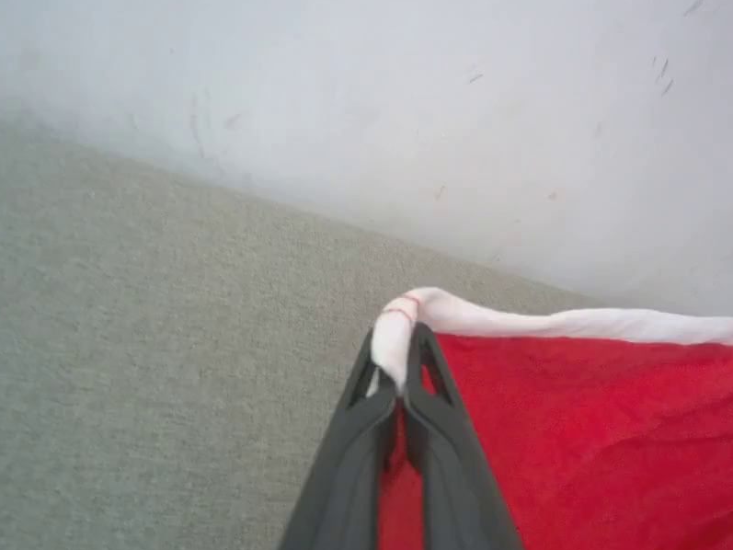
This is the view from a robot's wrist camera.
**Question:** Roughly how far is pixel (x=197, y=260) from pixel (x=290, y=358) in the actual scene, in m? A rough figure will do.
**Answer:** Straight line: 0.09 metres.

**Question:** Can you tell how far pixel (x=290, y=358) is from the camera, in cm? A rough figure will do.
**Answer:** Maybe 28 centimetres.

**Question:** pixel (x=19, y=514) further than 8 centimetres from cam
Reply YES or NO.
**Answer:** YES.

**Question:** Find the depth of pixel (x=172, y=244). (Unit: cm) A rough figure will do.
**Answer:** Roughly 32 centimetres.

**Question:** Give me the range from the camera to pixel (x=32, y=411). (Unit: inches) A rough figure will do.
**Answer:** It's 8 inches away.

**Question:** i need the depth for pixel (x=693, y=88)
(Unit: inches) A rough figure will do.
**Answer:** The depth is 16 inches.

